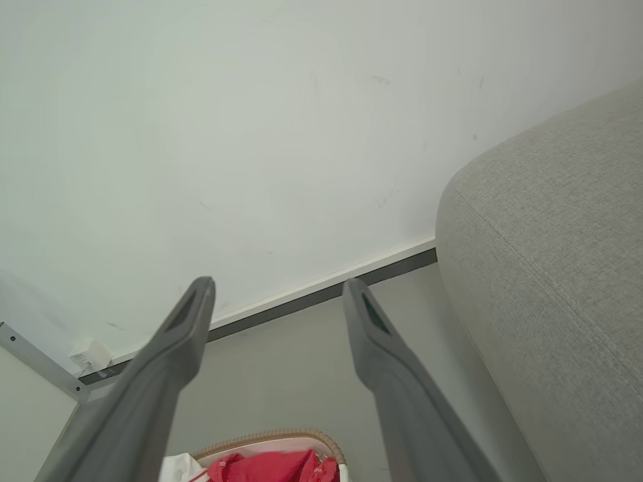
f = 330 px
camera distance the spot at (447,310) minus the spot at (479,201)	12.1 in
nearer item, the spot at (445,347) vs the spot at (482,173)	the spot at (482,173)
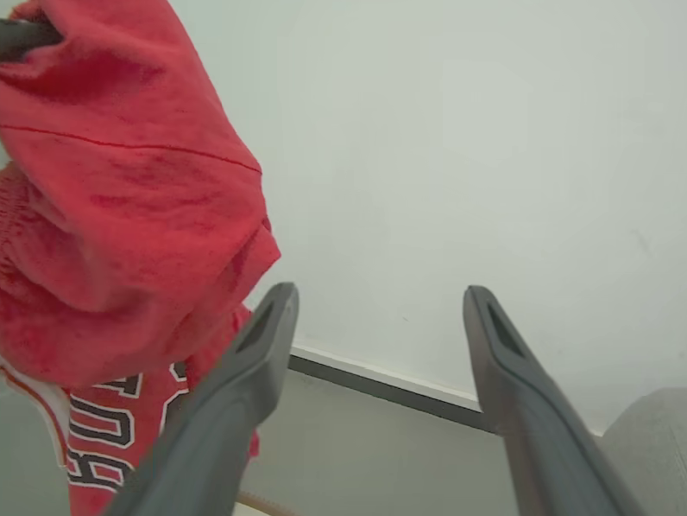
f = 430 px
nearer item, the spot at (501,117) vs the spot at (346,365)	the spot at (501,117)
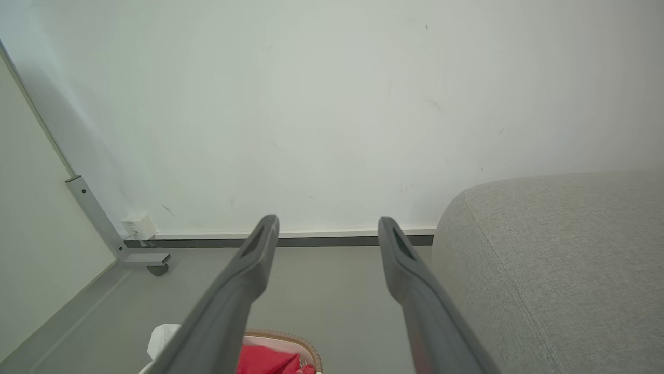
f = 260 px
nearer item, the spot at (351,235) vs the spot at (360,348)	the spot at (360,348)
